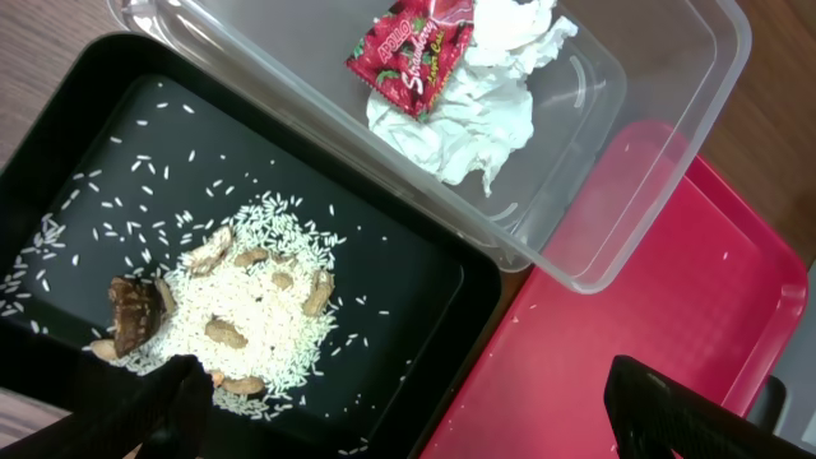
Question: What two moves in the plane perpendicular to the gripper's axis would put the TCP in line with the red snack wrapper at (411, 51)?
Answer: The in-plane displacement from the gripper axis to the red snack wrapper at (411, 51) amounts to 0.2 cm right and 6.0 cm up.

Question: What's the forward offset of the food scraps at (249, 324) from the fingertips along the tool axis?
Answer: Depth-wise, along the approach, the food scraps at (249, 324) lie in front of the fingers by 13.8 cm.

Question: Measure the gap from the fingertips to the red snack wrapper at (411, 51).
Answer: Straight-line range from the fingertips to the red snack wrapper at (411, 51): 21.2 cm.

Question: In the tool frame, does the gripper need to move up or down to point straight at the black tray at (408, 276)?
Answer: To aim directly at the black tray at (408, 276), the end effector must shift, in its own frame, down.

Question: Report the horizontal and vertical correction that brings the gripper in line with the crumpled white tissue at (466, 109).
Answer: Lining the jaws up with the crumpled white tissue at (466, 109) requires a translation of 3.9 cm right and 2.3 cm up.

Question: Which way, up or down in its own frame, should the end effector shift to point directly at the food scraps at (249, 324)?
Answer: To aim directly at the food scraps at (249, 324), the end effector must shift, in its own frame, down.

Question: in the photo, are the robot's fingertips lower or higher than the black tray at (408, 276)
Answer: In the photo, the robot's fingertips appear lower than the black tray at (408, 276).

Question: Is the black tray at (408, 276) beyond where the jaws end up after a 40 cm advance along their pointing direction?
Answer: no

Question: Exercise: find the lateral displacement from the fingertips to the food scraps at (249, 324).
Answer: The side-to-side move that centers the gripper on the food scraps at (249, 324) is 10.1 cm left.

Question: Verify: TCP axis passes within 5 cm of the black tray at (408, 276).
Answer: no

